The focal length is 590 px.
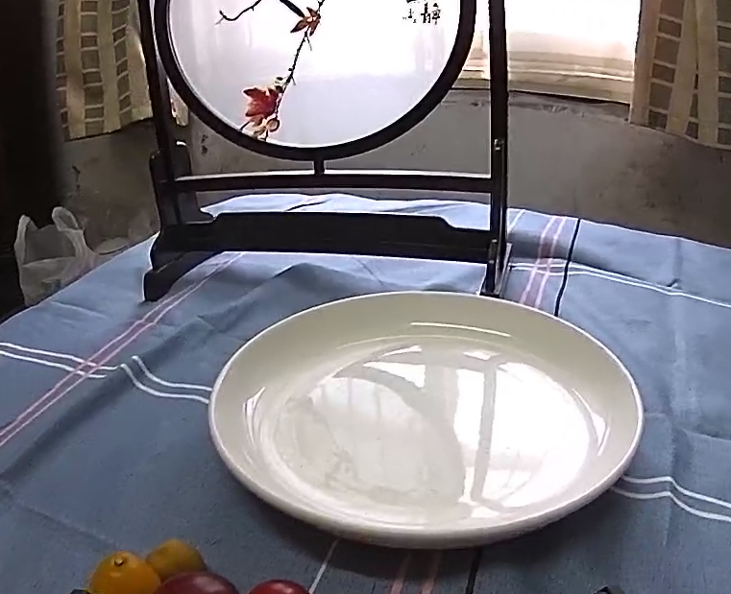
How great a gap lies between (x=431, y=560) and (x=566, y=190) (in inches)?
40.95

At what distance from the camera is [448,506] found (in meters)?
0.28

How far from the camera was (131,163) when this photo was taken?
1.48 m

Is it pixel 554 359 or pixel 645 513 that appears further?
pixel 554 359

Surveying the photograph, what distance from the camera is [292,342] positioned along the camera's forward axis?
41.7 centimetres

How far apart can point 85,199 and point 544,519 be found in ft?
5.42

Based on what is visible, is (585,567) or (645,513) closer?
(585,567)

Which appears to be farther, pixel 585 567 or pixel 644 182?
pixel 644 182

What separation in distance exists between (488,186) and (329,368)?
0.732 feet

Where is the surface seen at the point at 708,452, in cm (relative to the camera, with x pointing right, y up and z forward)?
(21.9, -8.7, 32.1)

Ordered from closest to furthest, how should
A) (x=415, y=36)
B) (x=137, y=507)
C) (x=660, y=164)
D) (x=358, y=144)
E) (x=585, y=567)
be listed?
1. (x=585, y=567)
2. (x=137, y=507)
3. (x=415, y=36)
4. (x=358, y=144)
5. (x=660, y=164)

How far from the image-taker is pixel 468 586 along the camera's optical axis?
237 mm

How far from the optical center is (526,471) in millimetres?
303

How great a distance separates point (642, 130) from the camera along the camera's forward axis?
1.05 metres

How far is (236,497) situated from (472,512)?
0.13m

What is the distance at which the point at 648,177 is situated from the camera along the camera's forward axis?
1.08m

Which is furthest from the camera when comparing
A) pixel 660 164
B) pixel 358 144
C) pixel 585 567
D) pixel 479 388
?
pixel 660 164

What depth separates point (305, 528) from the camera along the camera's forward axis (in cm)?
28.3

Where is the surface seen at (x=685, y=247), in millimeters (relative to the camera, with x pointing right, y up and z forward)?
(384, 78, 645)

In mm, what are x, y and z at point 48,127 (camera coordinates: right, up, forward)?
(-906, 545, 1518)

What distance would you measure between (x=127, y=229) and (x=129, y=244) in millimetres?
113

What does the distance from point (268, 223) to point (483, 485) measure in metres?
0.39

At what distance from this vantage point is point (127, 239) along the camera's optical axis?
4.902ft
